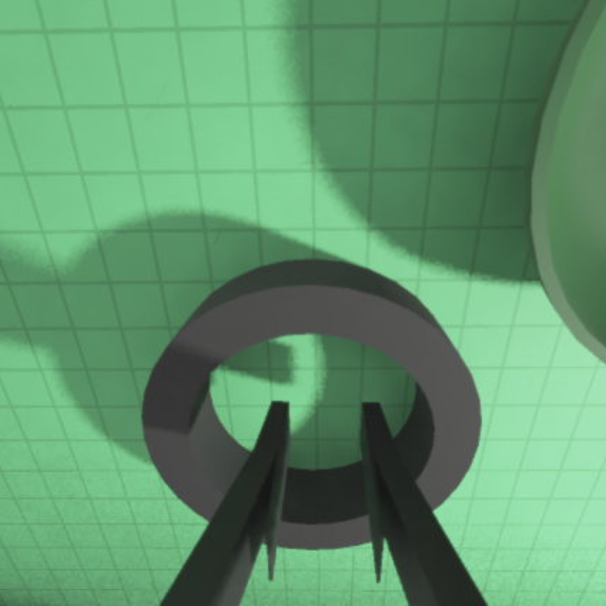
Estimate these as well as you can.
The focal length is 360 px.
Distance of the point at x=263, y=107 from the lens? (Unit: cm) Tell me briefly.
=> The depth is 10 cm.
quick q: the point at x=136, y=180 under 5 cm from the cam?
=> No.
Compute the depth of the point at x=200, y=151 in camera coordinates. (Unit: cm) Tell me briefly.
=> Maybe 10 cm.
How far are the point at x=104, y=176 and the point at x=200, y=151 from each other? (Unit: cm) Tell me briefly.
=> Estimated: 3 cm.
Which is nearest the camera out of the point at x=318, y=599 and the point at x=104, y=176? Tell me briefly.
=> I'd say the point at x=104, y=176.
